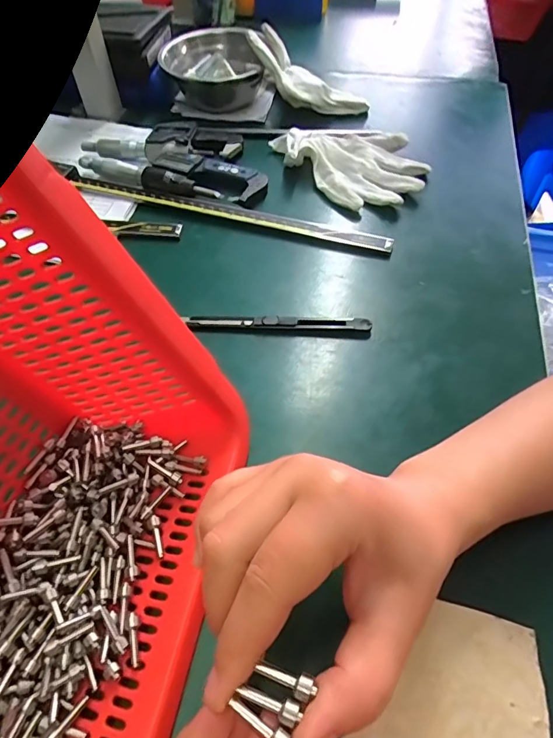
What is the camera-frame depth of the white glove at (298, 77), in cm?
49.6
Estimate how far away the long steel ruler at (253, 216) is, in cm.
41.4
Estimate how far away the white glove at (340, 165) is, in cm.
44.9
